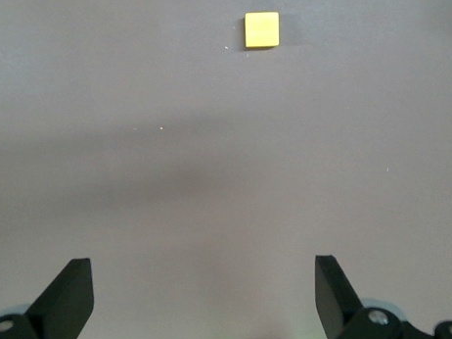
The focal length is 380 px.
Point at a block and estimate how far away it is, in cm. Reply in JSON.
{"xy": [261, 29], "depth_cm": 57.5}
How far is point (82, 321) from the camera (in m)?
0.138
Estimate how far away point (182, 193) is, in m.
0.660
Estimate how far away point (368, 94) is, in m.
0.621
